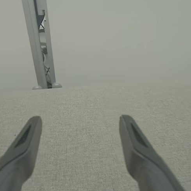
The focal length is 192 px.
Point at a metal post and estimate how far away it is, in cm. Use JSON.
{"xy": [34, 26], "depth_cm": 64.9}
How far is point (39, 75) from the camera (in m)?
0.735
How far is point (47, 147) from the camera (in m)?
0.266
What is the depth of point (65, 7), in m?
0.626
